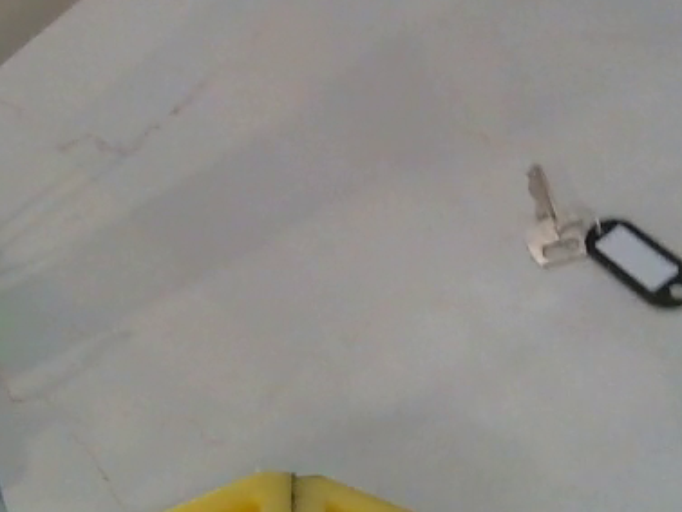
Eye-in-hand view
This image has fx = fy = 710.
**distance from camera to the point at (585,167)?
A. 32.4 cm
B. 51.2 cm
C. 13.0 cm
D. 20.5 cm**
A

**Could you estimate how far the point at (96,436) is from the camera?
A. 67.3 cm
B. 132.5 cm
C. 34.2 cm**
C

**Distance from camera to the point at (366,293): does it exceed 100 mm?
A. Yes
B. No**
A

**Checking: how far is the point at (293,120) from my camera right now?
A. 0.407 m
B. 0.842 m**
A

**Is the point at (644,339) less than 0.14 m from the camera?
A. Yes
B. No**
B

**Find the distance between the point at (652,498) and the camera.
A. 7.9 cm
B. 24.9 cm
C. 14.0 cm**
B

